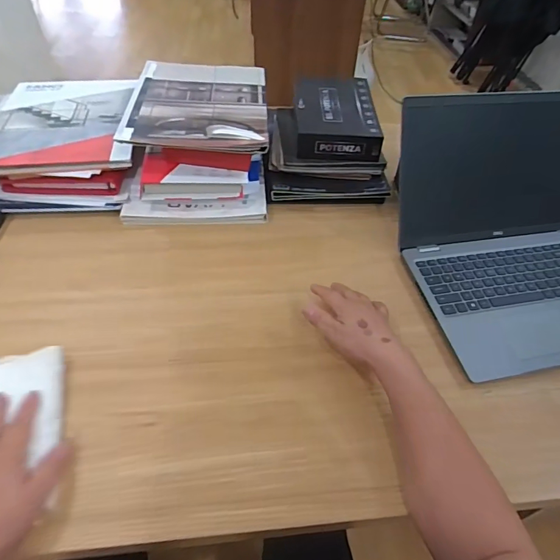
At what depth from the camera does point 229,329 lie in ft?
1.813

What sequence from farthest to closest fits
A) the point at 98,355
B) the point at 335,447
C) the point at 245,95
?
the point at 245,95 → the point at 98,355 → the point at 335,447

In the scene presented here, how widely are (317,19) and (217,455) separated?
93.72 inches

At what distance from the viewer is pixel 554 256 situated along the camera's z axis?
0.644m

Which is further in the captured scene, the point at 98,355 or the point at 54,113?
the point at 54,113

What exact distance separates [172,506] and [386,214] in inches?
20.63

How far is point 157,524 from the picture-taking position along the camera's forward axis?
416mm

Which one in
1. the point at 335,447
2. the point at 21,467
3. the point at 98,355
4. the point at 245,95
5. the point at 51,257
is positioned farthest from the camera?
the point at 245,95

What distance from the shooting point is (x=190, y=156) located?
0.679 m

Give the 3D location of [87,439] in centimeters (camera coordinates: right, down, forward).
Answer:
(-19.8, 16.5, 45.5)

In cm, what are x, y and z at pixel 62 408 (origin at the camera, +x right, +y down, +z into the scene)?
(-23.4, 13.9, 47.5)

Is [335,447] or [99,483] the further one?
[335,447]

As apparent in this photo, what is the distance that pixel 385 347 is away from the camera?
0.450m

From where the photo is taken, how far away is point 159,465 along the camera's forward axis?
44.8 centimetres

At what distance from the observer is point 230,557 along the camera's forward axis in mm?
1016

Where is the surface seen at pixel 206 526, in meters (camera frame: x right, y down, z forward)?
(-0.069, 0.237, 0.416)

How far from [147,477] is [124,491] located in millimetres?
23

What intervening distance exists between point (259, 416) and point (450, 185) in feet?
1.513

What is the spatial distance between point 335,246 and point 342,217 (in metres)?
0.062

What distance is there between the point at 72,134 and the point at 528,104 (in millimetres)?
704

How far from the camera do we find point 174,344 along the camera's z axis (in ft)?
1.744

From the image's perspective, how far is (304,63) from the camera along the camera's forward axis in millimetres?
2407

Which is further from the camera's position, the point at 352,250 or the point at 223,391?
the point at 352,250
